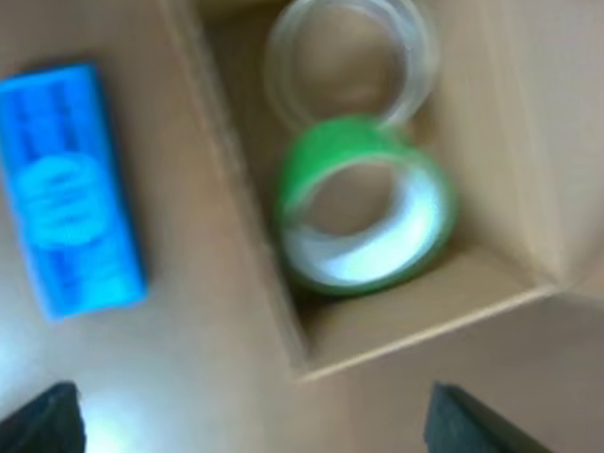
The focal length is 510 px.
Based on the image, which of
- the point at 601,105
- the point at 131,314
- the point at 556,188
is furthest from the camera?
the point at 131,314

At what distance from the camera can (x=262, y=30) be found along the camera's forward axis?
0.307m

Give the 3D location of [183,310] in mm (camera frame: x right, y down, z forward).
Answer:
(-80, 56, 336)

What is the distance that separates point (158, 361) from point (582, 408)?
323mm

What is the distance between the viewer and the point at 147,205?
31.8cm

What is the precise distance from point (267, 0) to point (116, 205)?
15.2 centimetres

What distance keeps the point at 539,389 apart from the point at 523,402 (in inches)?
0.59

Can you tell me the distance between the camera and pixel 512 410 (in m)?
0.395

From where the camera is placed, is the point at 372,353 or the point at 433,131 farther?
the point at 433,131

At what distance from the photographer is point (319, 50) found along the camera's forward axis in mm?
314

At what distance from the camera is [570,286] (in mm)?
282

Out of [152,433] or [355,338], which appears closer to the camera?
[355,338]

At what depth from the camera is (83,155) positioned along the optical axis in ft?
0.923

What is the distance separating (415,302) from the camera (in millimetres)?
302

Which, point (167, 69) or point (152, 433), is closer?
point (167, 69)

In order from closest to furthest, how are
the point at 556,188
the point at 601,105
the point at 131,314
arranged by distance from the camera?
the point at 556,188
the point at 601,105
the point at 131,314

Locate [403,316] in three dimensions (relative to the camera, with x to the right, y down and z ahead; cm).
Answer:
(5.7, 5.1, 29.3)

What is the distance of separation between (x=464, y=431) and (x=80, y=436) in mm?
68

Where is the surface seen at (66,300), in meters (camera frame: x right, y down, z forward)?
(-0.146, 0.046, 0.301)

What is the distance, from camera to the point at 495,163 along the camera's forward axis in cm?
26.3

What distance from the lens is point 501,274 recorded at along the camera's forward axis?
29.7cm

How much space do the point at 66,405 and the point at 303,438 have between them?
1.035 feet

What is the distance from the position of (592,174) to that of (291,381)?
0.749 feet
